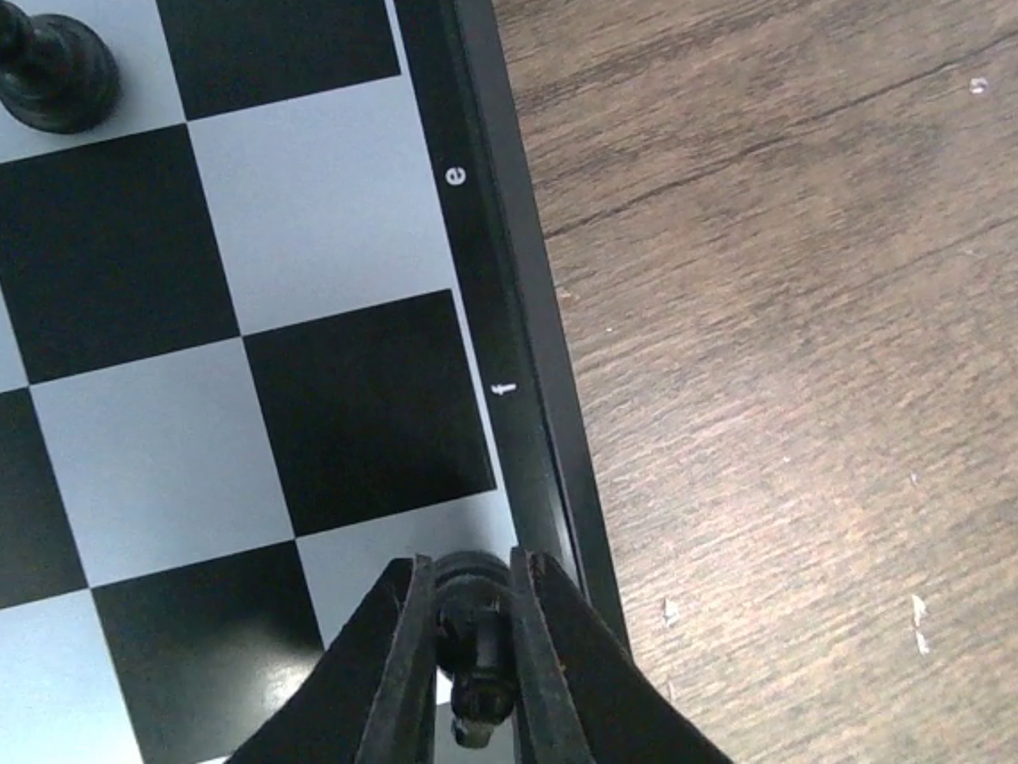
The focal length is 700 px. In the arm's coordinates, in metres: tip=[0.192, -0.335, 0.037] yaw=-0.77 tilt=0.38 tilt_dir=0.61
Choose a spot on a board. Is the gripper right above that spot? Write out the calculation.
Board: at (229, 356)
Going straight down, the gripper lands at: (473, 596)
Offset right in the picture: about -0.034 m
Offset up in the picture: about 0.032 m
Picture right, in the arm's axes = (cos(yaw), sin(yaw)) = (cos(-0.77), sin(-0.77)) = (0.718, -0.696)
Picture up, in the arm's axes = (-sin(yaw), cos(yaw)) = (0.696, 0.718)
Move = offset right * picture right + offset up * picture up = -0.034 * (0.718, -0.696) + 0.032 * (0.696, 0.718) = (-0.002, 0.047) m
Target = tip + move = (0.192, -0.335) + (-0.002, 0.047) = (0.190, -0.288) m
Distance to move = sqrt((-0.002)^2 + 0.047^2) = 0.047 m
Lined up (within 0.02 m)? 0.047 >= 0.02, so no
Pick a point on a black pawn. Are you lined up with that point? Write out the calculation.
Black pawn: at (54, 70)
Going straight down, the gripper lands at: (473, 596)
Offset right in the picture: about -0.052 m
Offset up in the picture: about 0.069 m
Picture right, in the arm's axes = (cos(yaw), sin(yaw)) = (cos(-0.77), sin(-0.77)) = (0.718, -0.696)
Picture up, in the arm's axes = (-sin(yaw), cos(yaw)) = (0.696, 0.718)
Move = offset right * picture right + offset up * picture up = -0.052 * (0.718, -0.696) + 0.069 * (0.696, 0.718) = (0.011, 0.086) m
Target = tip + move = (0.192, -0.335) + (0.011, 0.086) = (0.203, -0.249) m
Distance to move = sqrt(0.011^2 + 0.086^2) = 0.087 m
Lined up (within 0.02 m)? 0.087 >= 0.02, so no
